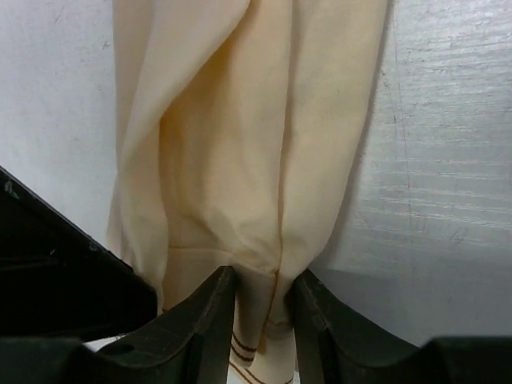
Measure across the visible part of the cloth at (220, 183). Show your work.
Physical span ≈ 7.8 cm
Edge pixels: (116, 181), (344, 186)
Span in the image = √((344 - 116)² + (186 - 181)²) = 228 px
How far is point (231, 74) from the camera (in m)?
0.126
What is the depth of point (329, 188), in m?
0.127
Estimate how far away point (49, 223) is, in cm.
10.4
